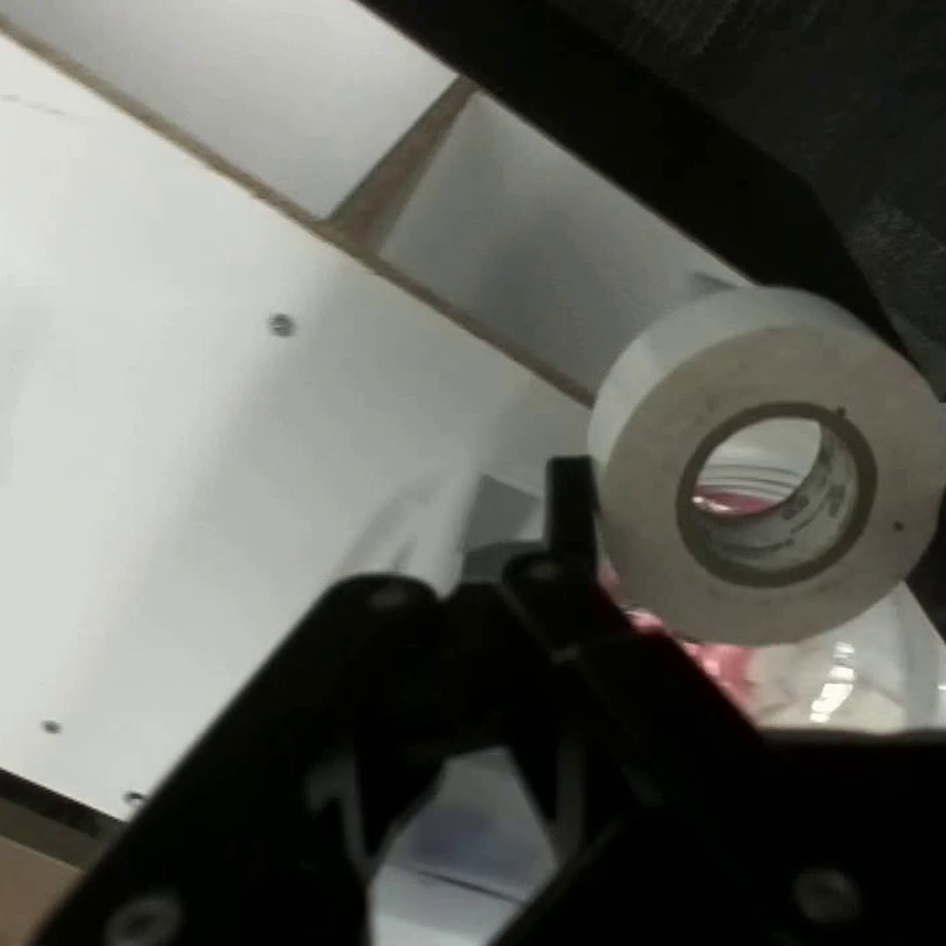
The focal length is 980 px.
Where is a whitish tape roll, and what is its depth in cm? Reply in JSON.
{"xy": [759, 355], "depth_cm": 14.9}
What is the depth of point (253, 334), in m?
0.320
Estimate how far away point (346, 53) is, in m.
0.556
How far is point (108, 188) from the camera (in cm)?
29.6
